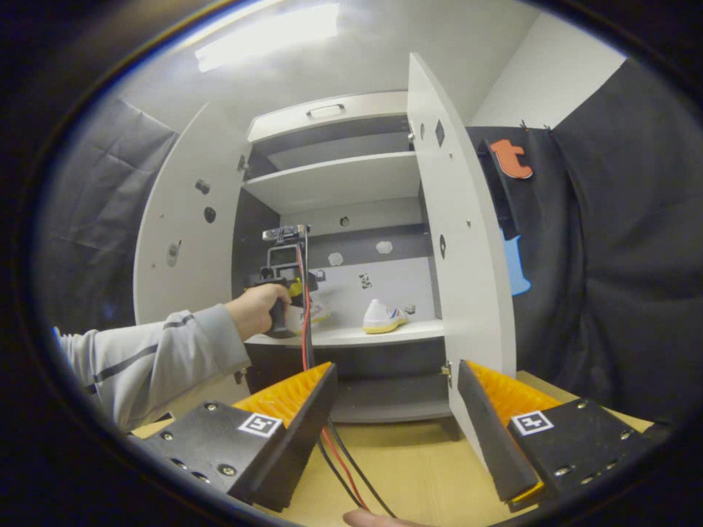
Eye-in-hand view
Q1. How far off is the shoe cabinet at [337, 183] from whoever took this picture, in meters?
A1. 0.645 meters

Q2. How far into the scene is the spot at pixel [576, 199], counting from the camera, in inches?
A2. 26.4 inches

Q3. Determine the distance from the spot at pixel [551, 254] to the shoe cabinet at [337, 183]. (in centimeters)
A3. 89.1 centimeters

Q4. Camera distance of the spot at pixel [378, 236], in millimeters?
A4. 758 millimeters

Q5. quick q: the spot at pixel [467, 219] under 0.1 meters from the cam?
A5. no

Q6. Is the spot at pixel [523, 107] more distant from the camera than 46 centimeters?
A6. yes

